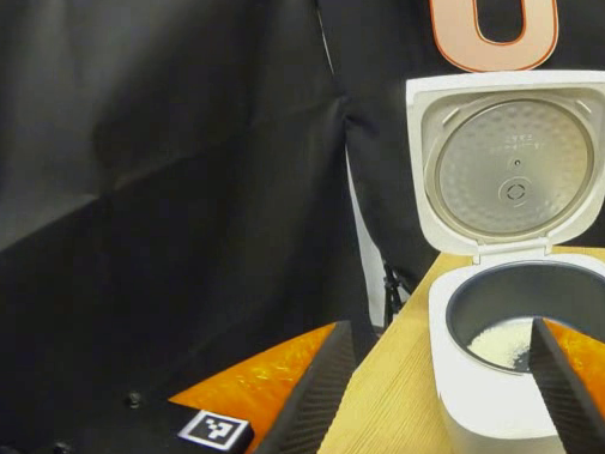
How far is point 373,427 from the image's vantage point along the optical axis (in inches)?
17.18

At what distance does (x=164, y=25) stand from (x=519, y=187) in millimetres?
652

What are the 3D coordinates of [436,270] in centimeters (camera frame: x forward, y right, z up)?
(75.3, 27.1, -10.6)

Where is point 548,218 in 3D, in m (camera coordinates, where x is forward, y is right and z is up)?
(0.400, 0.298, 0.005)

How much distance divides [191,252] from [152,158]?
0.204m

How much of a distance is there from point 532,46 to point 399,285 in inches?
36.85

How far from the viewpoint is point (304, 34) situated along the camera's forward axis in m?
0.853

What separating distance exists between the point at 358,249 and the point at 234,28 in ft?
2.604

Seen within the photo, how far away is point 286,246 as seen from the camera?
0.926 m

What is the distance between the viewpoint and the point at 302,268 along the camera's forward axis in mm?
987

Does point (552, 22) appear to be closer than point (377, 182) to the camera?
Yes

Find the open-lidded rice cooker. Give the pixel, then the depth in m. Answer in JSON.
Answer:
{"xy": [497, 434], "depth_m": 0.207}

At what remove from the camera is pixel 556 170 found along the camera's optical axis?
13.96 inches

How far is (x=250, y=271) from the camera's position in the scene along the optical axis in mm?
842

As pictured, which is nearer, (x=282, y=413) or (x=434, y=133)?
(x=282, y=413)

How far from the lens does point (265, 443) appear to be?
0.267 feet

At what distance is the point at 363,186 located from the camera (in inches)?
42.29

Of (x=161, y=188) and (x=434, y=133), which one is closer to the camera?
(x=434, y=133)
